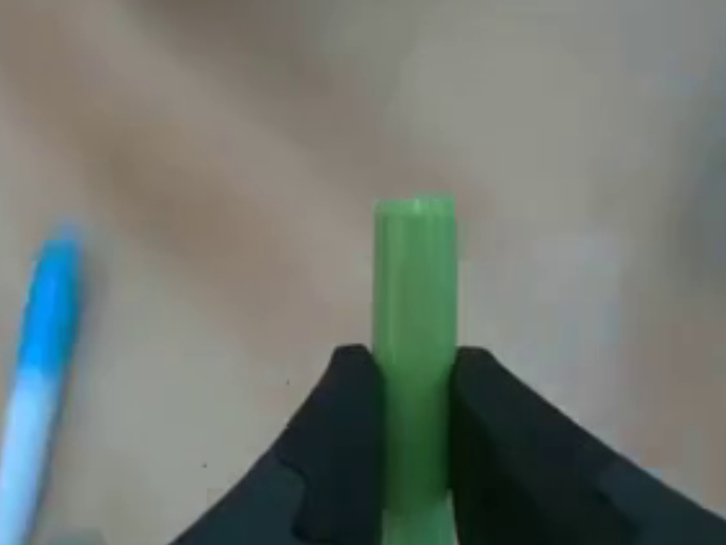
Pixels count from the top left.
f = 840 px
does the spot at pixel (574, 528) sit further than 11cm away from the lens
Nope
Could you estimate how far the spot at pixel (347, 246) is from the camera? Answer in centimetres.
Around 22.7cm
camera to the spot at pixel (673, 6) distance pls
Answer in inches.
Around 9.4in
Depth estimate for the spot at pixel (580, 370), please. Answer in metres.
Around 0.208m
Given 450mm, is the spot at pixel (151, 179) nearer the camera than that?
Yep
